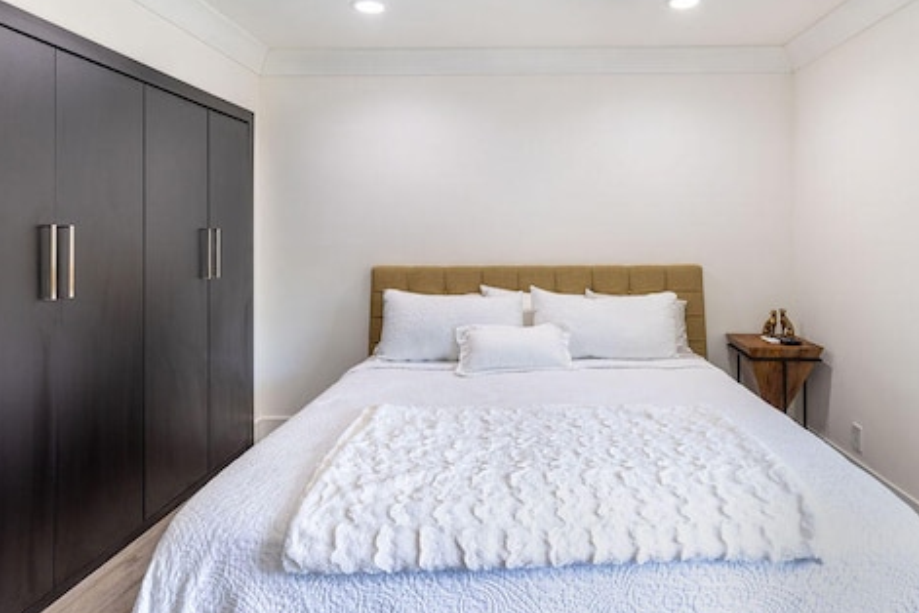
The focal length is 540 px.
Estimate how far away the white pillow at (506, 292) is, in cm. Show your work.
Endpoints: (482, 283), (530, 321)
Physical size ≈ 35.9 cm
Size in pixels = sqrt((530 - 482)^2 + (321 - 283)^2) = 61 px
Distance from the camera = focal length * physical size / size in pixels = 540 * 35.9 / 61 = 317.8 cm
